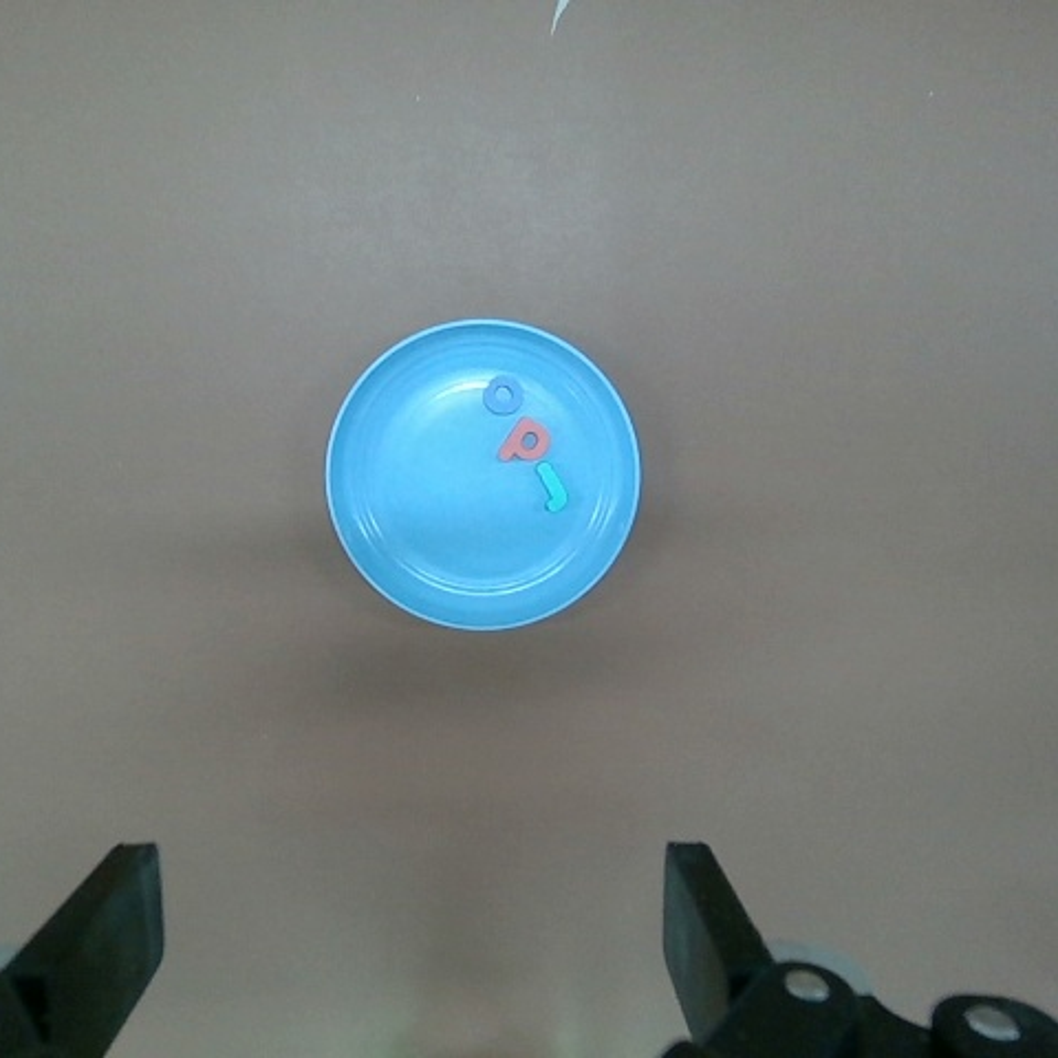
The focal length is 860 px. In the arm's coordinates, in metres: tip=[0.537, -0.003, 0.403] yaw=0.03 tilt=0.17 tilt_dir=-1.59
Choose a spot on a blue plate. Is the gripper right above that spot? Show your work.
Blue plate: pixel (486, 450)
Going straight down, the gripper lands at: (458, 478)
Offset right in the picture ≈ 0.019 m
Offset up in the picture ≈ 0.017 m
Picture right, in the arm's axes = (cos(yaw), sin(yaw)) = (cos(0.03), sin(0.03)) = (1.000, 0.030)
Picture up, in the arm's axes = (-sin(yaw), cos(yaw)) = (-0.030, 1.000)
Move = offset right × picture right + offset up × picture up = 0.019 × (1.000, 0.030) + 0.017 × (-0.030, 1.000) = (0.018, 0.018) m
Goal = tip + move = (0.537, -0.003) + (0.018, 0.018) = (0.555, 0.015) m
Distance to move = √(0.018² + 0.018²) = 0.025 m
Lined up (within 0.02 m)? 0.025 ≥ 0.02, so no
